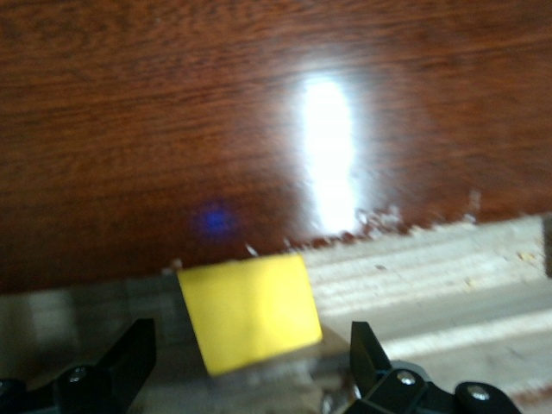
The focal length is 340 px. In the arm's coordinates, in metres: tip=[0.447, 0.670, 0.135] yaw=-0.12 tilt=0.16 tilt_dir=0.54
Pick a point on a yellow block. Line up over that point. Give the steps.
Yellow block: pixel (252, 308)
Going straight down, the gripper lands at: (256, 329)
Offset right in the image ≈ -0.003 m
Offset up in the image ≈ 0.017 m
Image right, in the arm's axes = (cos(yaw), sin(yaw)) = (cos(-0.12), sin(-0.12)) = (0.993, -0.120)
Image up, in the arm's axes = (-sin(yaw), cos(yaw)) = (0.120, 0.993)
Move = offset right * image right + offset up * image up = -0.003 * (0.993, -0.120) + 0.017 * (0.120, 0.993) = (-0.001, 0.017) m
Goal = tip + move = (0.447, 0.670) + (-0.001, 0.017) = (0.446, 0.687) m
Length of the move = sqrt((-0.001)^2 + 0.017^2) = 0.017 m
Lined up before the move (within 0.02 m)? 0.017 < 0.02, so yes
